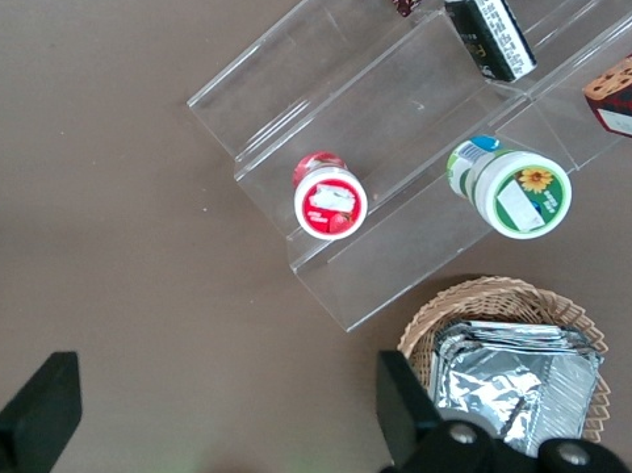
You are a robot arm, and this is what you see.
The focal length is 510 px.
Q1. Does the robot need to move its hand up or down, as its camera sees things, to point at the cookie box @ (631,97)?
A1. Move up in the image.

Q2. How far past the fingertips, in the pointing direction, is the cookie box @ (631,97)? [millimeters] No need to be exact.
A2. The cookie box @ (631,97): 187 mm.

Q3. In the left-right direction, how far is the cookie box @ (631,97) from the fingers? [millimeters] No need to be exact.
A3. 250 mm to the right, approximately.

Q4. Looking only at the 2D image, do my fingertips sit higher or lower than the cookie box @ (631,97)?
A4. The fingertips are lower in the 2D image.

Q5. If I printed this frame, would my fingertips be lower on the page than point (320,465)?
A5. No.

